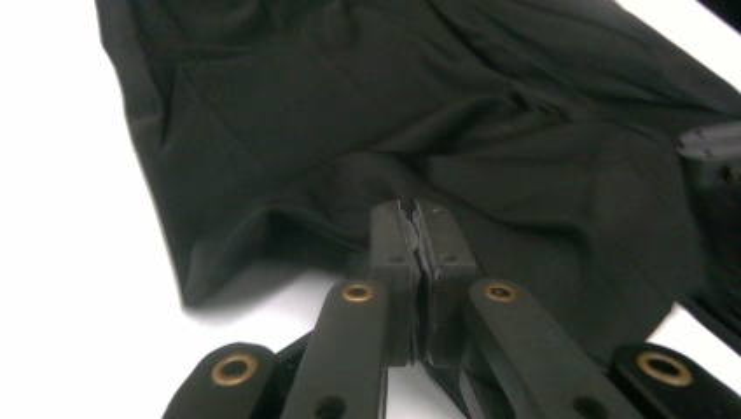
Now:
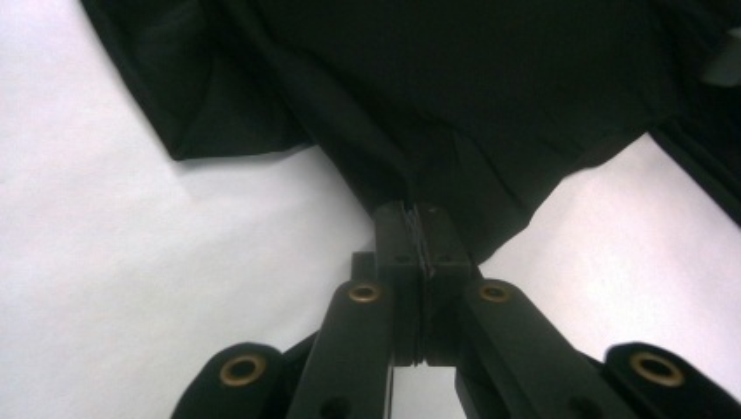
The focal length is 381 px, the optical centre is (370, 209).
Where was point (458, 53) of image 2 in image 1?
[495, 262]
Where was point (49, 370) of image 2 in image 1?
out of view
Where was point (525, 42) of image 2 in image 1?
[556, 239]
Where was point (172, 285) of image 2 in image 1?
out of view
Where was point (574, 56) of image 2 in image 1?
[605, 245]
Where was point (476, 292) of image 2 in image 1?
on the gripper
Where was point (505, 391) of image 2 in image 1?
on the gripper
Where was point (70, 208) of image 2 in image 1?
out of view
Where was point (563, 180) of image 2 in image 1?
hidden
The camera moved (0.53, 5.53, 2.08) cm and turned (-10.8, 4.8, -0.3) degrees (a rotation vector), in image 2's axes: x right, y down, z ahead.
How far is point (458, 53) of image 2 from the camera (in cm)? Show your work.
In image 1: (495, 262)
Lens distortion: small
With the camera's turn undone = (495, 262) rotated by (10.8, -4.8, 0.3) degrees = (459, 190)
Parallax in y = 190 - 53 = 137 px
Pixels from centre = 190 - 209 = -19 px
Depth = (focal length · move down - pixels from centre · move ahead) / parallax = (381 · 5.53 - (-19) · 2.08) / 137 = (2106.93 - (-39.52)) / 137 = 2146.45 / 137 = 15.7 cm
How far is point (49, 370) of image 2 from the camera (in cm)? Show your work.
In image 1: out of view, so can't triangulate
Depth ≈ 8.8 cm
